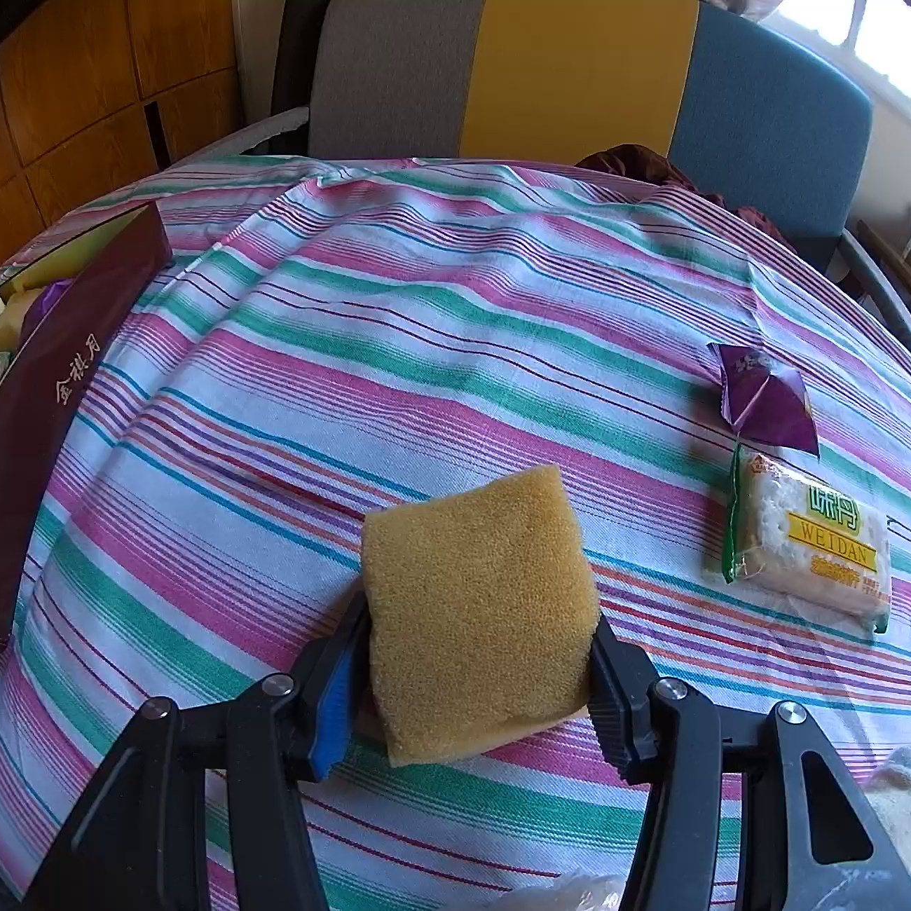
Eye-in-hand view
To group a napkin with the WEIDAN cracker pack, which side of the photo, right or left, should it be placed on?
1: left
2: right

2

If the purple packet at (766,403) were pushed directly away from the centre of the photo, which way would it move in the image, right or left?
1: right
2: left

1

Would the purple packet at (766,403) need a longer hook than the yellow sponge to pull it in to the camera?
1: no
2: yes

2

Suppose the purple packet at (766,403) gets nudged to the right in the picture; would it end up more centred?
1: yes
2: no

2

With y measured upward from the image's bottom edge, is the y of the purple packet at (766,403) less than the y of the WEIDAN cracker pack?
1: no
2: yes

1

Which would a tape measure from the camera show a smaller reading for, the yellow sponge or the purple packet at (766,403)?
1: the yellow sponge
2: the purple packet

1

